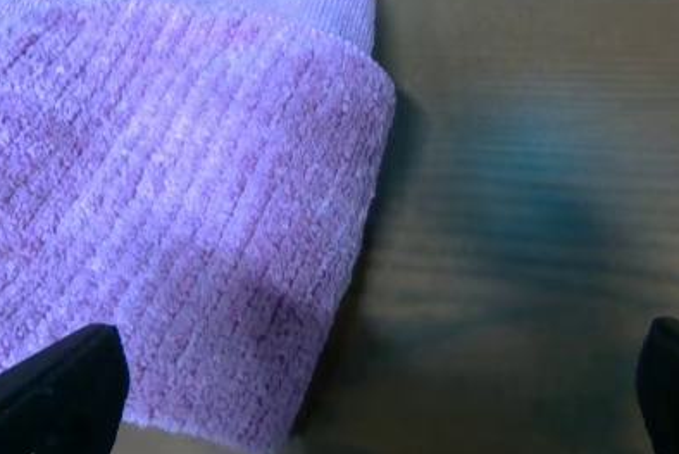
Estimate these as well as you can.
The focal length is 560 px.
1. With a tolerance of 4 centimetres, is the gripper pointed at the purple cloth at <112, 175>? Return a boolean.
False
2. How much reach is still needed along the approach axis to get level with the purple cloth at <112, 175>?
71 millimetres along the approach axis.
